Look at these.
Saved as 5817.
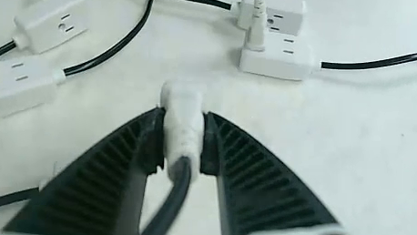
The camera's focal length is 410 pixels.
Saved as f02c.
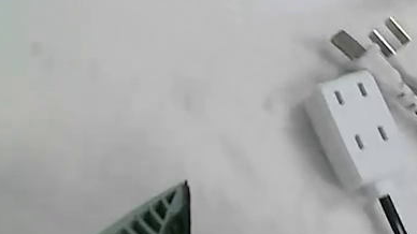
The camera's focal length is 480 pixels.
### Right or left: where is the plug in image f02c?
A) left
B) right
B

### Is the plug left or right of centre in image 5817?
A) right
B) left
B

